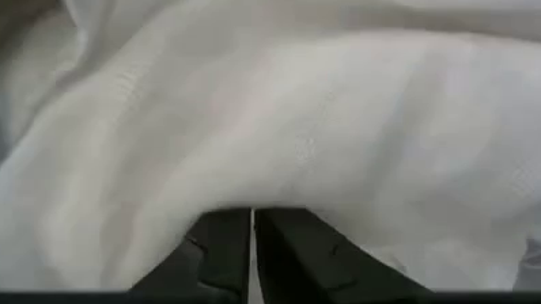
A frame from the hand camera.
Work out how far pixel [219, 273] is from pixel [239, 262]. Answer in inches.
Best guess: 0.2 inches.

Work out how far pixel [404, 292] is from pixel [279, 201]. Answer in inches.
Best guess: 1.4 inches.

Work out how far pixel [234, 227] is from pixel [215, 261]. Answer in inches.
Best guess: 0.5 inches.

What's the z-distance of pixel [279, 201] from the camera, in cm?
Depth: 9.3 centimetres.

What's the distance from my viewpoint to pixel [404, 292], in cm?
About 6.1 centimetres from the camera.

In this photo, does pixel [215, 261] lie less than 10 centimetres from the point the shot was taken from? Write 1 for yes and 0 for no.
1

